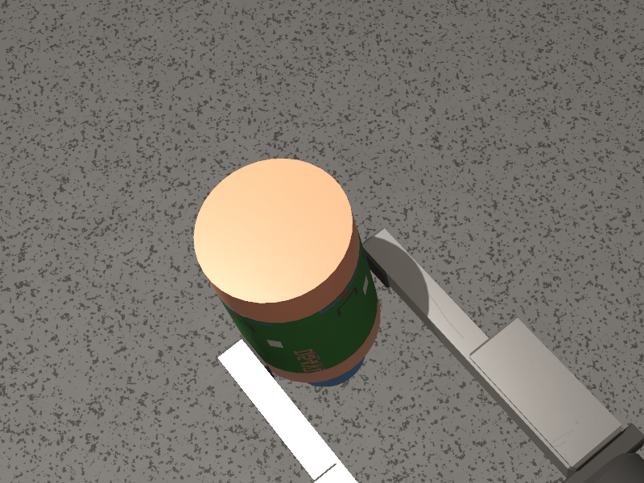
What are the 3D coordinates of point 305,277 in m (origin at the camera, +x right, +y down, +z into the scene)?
(-0.005, 0.010, 0.321)

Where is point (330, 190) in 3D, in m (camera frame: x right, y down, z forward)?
(0.003, -0.015, 0.332)

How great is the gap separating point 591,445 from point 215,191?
5.31 inches

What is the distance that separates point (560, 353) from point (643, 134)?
350 millimetres

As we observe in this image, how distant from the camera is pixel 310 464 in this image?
34.1cm

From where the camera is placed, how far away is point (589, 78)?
61.95 inches

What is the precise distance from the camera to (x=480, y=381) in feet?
1.152

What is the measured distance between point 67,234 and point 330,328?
1163 mm

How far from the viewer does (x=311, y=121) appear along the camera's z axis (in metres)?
1.538

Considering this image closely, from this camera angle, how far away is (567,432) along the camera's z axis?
1.088 feet

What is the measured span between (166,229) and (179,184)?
0.222ft

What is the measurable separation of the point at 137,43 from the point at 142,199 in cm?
25.0

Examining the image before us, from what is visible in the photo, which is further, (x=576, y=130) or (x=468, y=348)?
(x=576, y=130)

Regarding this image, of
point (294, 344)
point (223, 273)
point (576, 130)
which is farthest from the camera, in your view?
point (576, 130)

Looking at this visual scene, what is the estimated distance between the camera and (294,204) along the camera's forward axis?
0.332m

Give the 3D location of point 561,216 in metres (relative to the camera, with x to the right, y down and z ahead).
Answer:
(0.317, -0.033, 1.479)

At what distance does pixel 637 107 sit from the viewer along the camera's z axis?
5.098 feet

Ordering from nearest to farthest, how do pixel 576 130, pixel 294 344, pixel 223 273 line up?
pixel 223 273 → pixel 294 344 → pixel 576 130

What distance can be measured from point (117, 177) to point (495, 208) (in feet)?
1.663

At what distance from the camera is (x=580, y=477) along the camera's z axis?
1.074ft

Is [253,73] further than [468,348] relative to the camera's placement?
Yes

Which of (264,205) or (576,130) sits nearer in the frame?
(264,205)

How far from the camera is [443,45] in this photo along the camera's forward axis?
62.78 inches
